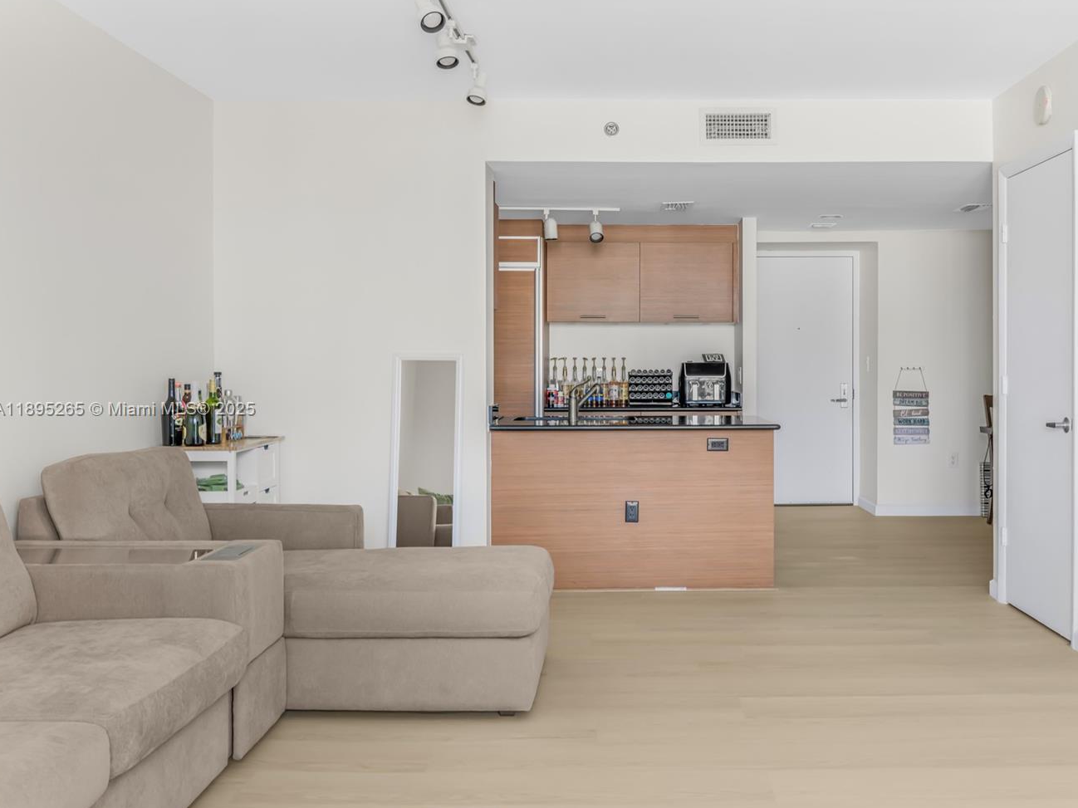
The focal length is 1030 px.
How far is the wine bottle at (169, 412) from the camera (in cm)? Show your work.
Endpoints: (170, 377), (168, 446)
Real size: about 33.4 cm
Size in the image = sqrt((170 - 168)^2 + (446 - 377)^2) = 69 px
Depth = focal length * real size / size in the image = 1030 * 33.4 / 69 = 498.6 cm
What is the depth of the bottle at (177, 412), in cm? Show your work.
Endpoints: (176, 380), (174, 446)
Real size: about 31.4 cm
Size in the image = sqrt((176 - 174)^2 + (446 - 380)^2) = 66 px
Depth = focal length * real size / size in the image = 1030 * 31.4 / 66 = 490.0 cm
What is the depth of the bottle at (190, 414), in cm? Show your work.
Endpoints: (190, 383), (190, 446)
Real size: about 30.4 cm
Size in the image = 446 - 383 = 63 px
Depth = focal length * real size / size in the image = 1030 * 30.4 / 63 = 497.0 cm
